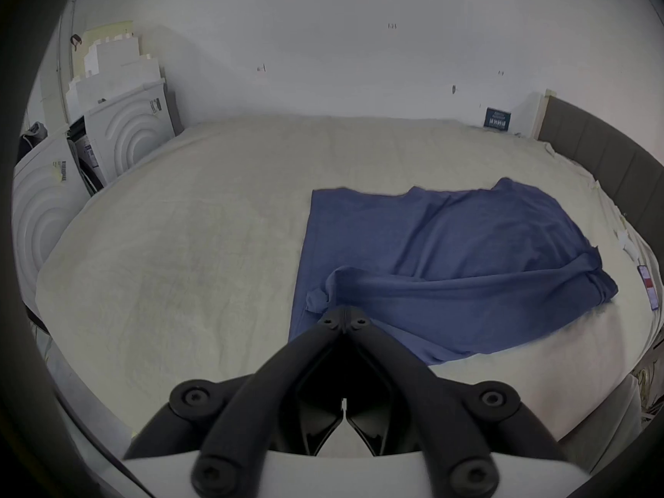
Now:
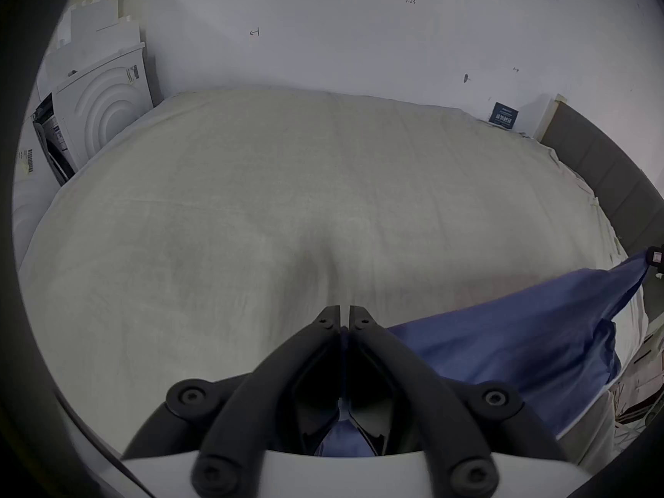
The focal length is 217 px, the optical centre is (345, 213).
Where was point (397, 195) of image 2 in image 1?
[378, 188]
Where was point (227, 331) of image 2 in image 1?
[227, 286]
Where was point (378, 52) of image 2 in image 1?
[370, 76]
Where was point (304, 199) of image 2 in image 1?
[299, 194]
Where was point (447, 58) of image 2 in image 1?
[433, 73]
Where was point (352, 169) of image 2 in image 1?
[341, 171]
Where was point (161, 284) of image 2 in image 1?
[180, 256]
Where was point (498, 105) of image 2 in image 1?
[489, 110]
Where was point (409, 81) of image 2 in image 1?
[401, 100]
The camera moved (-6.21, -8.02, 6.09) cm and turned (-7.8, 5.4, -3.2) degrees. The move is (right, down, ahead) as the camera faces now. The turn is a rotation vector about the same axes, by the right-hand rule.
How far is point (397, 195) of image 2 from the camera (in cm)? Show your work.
Same point in image 1: (378, 188)
Lens distortion: small
Without the rotation = (378, 188) rotated by (7.8, -5.4, 3.2) degrees = (360, 159)
Shift in x = 360 - 397 = -37 px
Pixels from centre = 360 - 345 = 15 px
Depth = (focal length * move right - pixels from centre * move ahead) / shift = (217 * (-6.21) - 15 * 6.09) / (-37) = (-1347.57 - 91.35) / (-37) = -1438.92 / (-37) = 38.9 cm
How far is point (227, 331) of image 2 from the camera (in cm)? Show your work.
Same point in image 1: (227, 286)
Lens distortion: too large to triangulate
Estimated depth ≈ 20.5 cm
